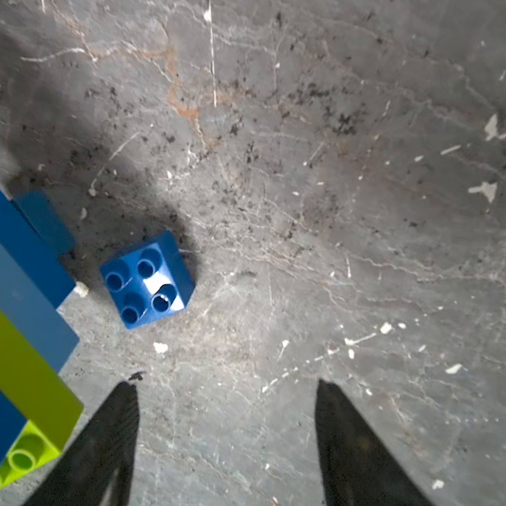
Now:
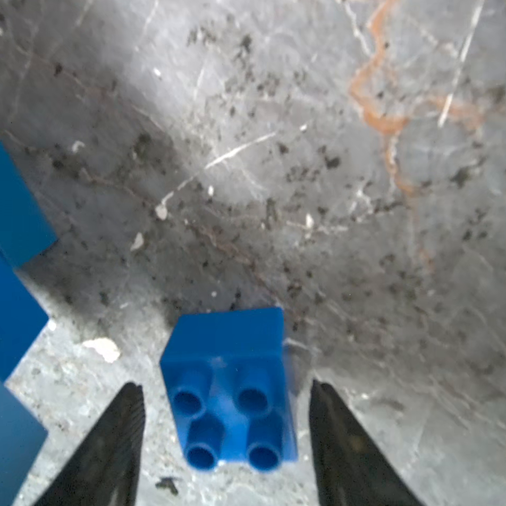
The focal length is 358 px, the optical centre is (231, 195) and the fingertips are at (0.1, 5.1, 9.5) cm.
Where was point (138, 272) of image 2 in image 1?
[88, 232]
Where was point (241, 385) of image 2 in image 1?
[139, 262]
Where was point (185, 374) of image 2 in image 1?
[111, 266]
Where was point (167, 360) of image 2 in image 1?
[103, 267]
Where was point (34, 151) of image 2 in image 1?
[18, 176]
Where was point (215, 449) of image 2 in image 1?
[138, 310]
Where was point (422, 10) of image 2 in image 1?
[188, 55]
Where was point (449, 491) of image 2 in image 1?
[301, 324]
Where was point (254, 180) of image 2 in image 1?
[135, 160]
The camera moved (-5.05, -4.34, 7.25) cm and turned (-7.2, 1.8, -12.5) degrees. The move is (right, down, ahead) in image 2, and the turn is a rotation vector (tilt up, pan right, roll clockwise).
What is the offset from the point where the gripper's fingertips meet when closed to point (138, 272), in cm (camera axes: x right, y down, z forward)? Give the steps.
Same point in image 1: (88, 232)
Lens distortion: small
Corrected for the turn = (88, 232) rotated by (7.2, -1.8, 12.5) degrees = (75, 154)
Disparity in y = 154 − 272 = -118 px
Pixels from centre = 154 − 195 = -41 px
Depth = (focal length × move down − pixels from centre × move ahead) / disparity = (358 × (-4.34) − (-41) × 7.25) / (-118) = (-1553.72 − (-297.25)) / (-118) = -1256.47 / (-118) = 10.6 cm
Right of the camera ≈ -2.7 cm
Down from the camera ≈ 2.1 cm
From the fingertips = (right, down, depth) − fingertips = (-2.7, 2.1, 10.6) − (0.1, 5.1, 9.5) = (-2.8, -3.0, 1.1) cm
Would closing now pinch that exact spot? no
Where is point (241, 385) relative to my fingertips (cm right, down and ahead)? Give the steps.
Same point in image 1: (139, 262)
Lens distortion: small
Corrected for the turn = (139, 262) rotated by (7.2, -1.8, 12.5) degrees = (121, 194)
Disparity in y = 194 − 385 = -191 px
Pixels from centre = 194 − 195 = -1 px
Depth = (focal length × move down − pixels from centre × move ahead) / disparity = (358 × (-4.34) − (-1) × 7.25) / (-191) = (-1553.72 − (-7.25)) / (-191) = -1546.47 / (-191) = 8.1 cm
Right of the camera ≈ 0.2 cm
Down from the camera ≈ 4.0 cm
From the fingertips = (right, down, depth) − fingertips = (0.2, 4.0, 8.1) − (0.1, 5.1, 9.5) = (0.1, -1.1, -1.4) cm
Would closing now pinch that exact spot? maybe
